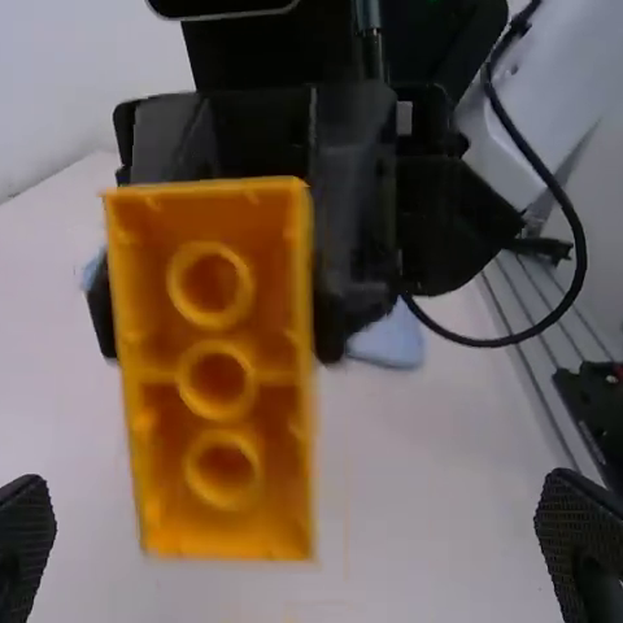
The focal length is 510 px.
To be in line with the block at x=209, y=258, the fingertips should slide 0.5 in to the left.
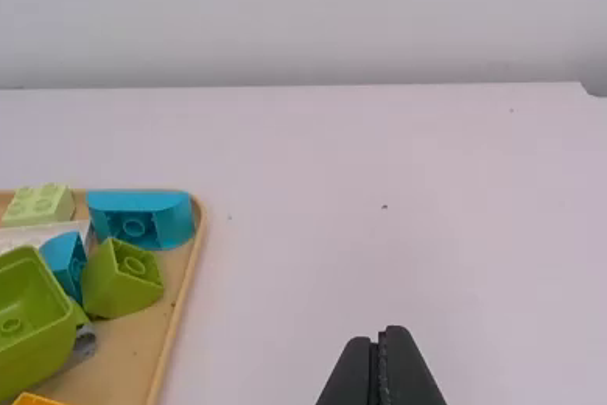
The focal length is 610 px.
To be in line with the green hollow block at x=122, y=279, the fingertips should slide 5.4 in to the left.
